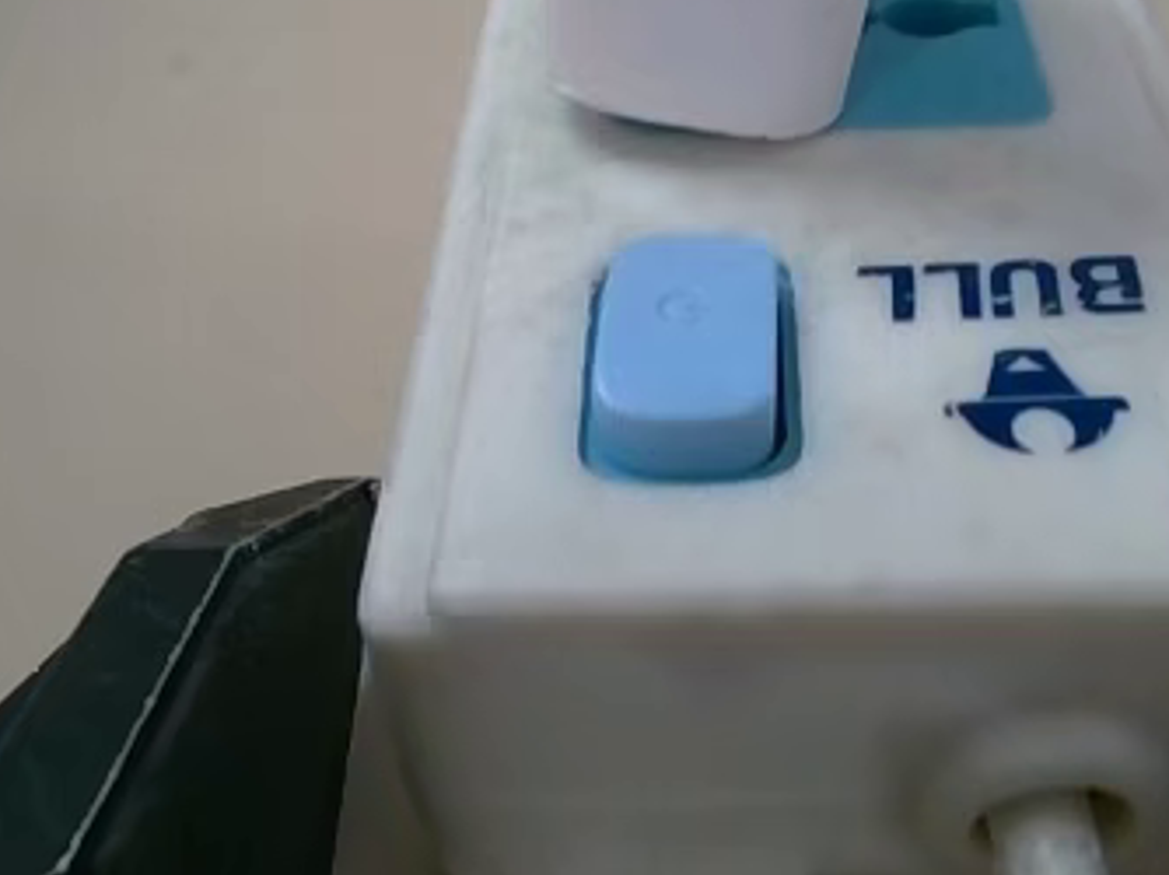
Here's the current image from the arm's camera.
Wedging a spacer between the power strip seen at (1027, 533) and the blue switch seen at (684, 358), should it be placed just right or left of the blue switch seen at (684, 358) in the image?
Answer:
right
Always grabbing the leftmost remaining item in view, which of the blue switch seen at (684, 358) or the power strip seen at (1027, 533) gets picked second?
Answer:
the power strip
